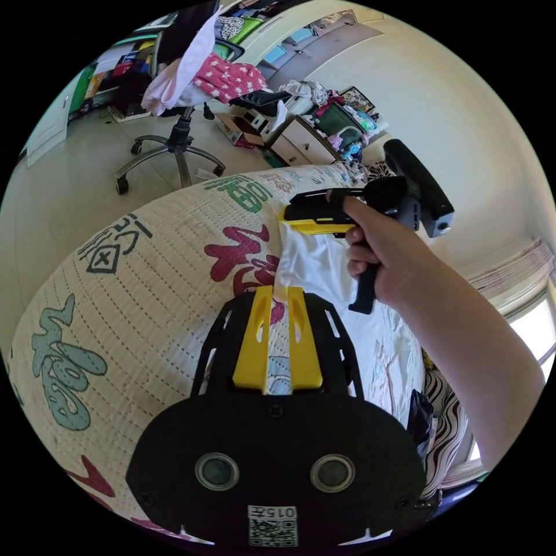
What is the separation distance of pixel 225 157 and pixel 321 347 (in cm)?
139.2

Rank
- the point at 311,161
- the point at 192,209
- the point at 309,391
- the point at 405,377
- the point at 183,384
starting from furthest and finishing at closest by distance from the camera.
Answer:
the point at 311,161 > the point at 405,377 > the point at 192,209 > the point at 183,384 > the point at 309,391

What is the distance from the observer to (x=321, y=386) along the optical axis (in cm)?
6.0

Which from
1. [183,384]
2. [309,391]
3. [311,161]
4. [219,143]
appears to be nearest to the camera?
[309,391]

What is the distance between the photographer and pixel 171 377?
0.300ft

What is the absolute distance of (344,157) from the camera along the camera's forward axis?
1137 mm

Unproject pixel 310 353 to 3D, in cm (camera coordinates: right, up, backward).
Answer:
(1.4, -3.3, -7.3)

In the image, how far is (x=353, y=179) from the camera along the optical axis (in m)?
1.05

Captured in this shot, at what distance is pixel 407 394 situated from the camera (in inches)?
16.62

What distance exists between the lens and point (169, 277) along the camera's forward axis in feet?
0.40

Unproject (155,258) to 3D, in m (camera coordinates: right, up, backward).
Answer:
(-0.111, 0.023, -0.118)

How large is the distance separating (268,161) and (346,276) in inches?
59.89

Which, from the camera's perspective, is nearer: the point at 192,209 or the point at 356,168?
the point at 192,209

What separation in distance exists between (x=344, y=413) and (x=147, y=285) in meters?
0.15

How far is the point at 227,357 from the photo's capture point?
0.07 m

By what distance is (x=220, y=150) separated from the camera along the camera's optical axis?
3.144 ft

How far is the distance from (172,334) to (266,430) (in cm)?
10.3

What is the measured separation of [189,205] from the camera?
163 millimetres

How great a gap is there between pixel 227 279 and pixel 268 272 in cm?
5.6

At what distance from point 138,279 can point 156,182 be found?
86.9 cm

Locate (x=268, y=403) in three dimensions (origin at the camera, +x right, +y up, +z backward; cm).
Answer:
(-0.4, -4.2, -4.8)

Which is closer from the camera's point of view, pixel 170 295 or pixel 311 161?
pixel 170 295

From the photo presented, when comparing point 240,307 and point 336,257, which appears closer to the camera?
point 240,307
